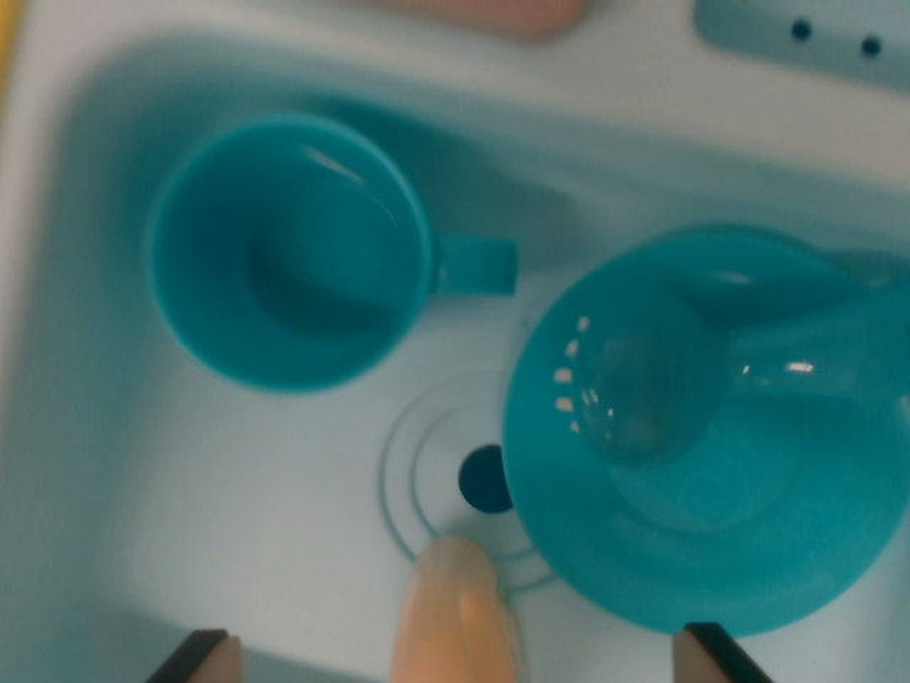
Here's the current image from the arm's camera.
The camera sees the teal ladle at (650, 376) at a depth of 0.190m.
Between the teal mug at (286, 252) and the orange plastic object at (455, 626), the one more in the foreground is the orange plastic object.
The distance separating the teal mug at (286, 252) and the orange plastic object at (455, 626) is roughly 0.100m.
